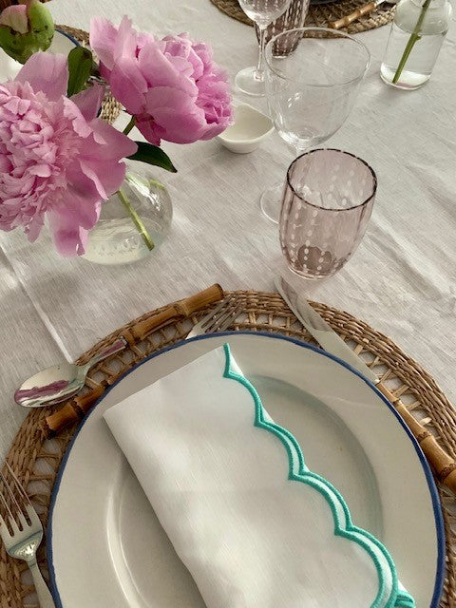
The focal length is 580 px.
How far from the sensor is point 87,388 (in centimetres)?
51

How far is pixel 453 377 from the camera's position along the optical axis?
0.53m

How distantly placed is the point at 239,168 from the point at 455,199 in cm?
25

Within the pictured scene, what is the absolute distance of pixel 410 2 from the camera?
0.73 m

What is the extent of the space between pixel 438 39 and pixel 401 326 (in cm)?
42

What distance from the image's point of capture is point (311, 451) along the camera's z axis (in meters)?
0.46

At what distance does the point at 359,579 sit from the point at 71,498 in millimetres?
207

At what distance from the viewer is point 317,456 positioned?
1.50 feet

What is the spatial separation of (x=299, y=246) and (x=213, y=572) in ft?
1.04

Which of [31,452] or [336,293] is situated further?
[336,293]

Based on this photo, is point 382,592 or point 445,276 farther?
point 445,276

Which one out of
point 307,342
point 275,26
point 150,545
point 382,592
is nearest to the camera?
point 382,592

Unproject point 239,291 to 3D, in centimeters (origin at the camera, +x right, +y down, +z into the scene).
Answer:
(1, -1, 57)

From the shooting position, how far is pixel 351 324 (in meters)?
0.54

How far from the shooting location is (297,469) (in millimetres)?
405

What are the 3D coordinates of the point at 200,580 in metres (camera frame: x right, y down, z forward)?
(-0.02, 0.18, 0.38)

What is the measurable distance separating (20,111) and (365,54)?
43 centimetres

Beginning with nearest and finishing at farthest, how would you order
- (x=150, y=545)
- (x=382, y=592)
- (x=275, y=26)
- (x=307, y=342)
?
(x=382, y=592) < (x=150, y=545) < (x=307, y=342) < (x=275, y=26)

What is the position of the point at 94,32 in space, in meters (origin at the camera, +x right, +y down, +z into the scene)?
(-0.09, -0.18, 0.40)

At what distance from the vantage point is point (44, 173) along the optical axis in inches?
15.0

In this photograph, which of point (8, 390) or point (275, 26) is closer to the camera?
point (8, 390)

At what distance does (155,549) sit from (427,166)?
1.77ft

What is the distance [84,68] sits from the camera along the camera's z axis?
1.45ft
